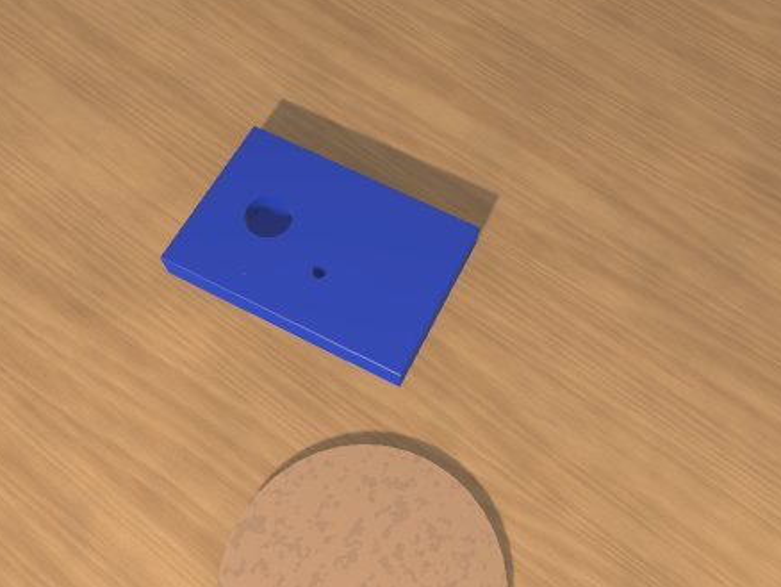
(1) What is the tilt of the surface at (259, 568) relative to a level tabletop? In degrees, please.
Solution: 0 deg.
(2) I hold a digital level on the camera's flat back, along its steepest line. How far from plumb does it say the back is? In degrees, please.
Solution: 66 deg.
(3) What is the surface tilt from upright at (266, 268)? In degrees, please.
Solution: 90 deg.
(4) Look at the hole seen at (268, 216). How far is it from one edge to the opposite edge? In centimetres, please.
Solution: 2.0 centimetres.
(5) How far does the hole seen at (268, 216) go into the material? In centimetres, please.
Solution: 0.9 centimetres.
